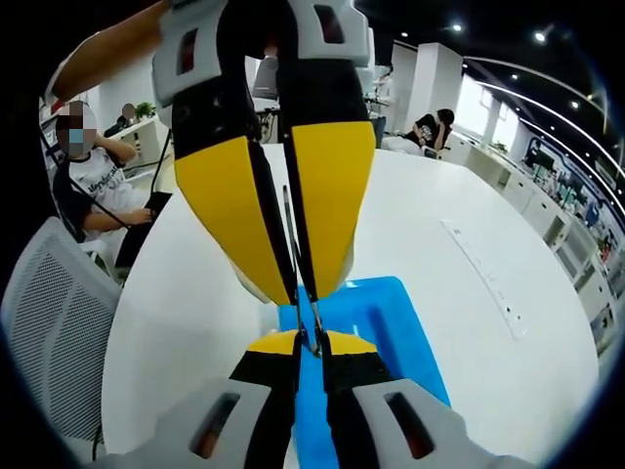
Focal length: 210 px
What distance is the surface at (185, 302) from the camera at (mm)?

about 204 mm

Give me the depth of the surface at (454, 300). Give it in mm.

about 238 mm

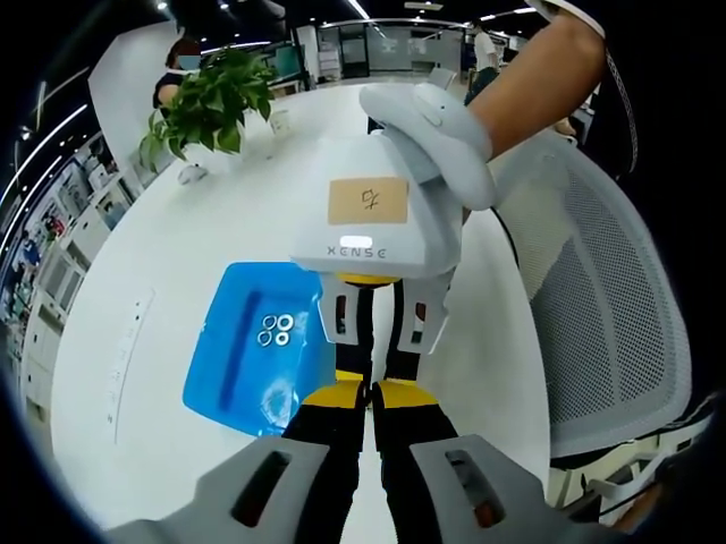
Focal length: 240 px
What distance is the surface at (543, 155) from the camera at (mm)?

about 268 mm

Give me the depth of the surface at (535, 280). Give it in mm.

about 342 mm

